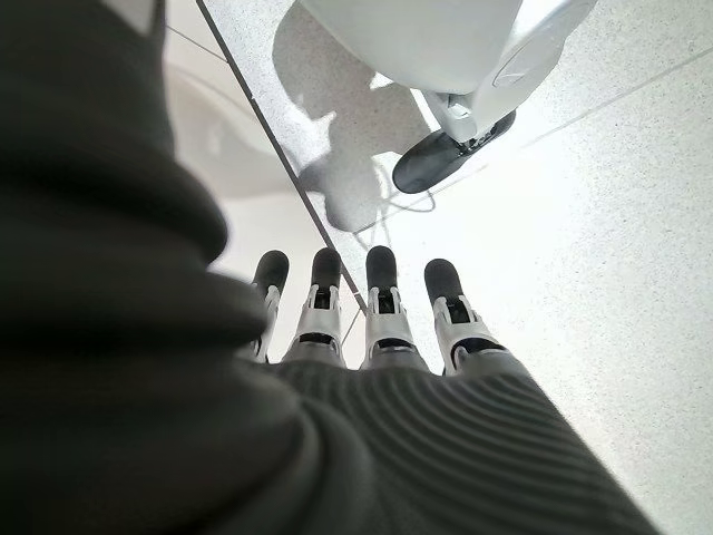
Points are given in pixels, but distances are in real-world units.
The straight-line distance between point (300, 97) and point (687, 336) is 67.0 centimetres.
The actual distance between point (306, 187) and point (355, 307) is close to 22.0 centimetres.
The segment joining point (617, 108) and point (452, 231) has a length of 25.5 centimetres.
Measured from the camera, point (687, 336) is 45.2 centimetres away.
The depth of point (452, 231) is 52.3 centimetres.
